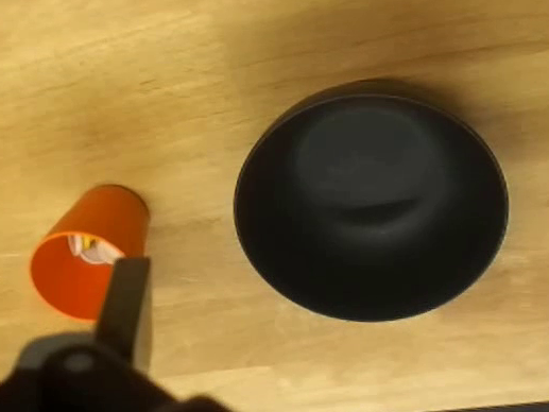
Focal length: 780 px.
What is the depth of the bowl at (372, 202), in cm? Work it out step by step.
Real size: about 17.1 cm
Edge pixels: (261, 137), (481, 277)
Size in the image = sqrt((481 - 261)^2 + (277 - 137)^2) = 261 px
Distance = focal length * real size / size in the image = 780 * 17.1 / 261 = 51.1 cm
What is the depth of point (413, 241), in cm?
55.4
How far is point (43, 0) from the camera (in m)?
0.53
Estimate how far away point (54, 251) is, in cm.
57.0
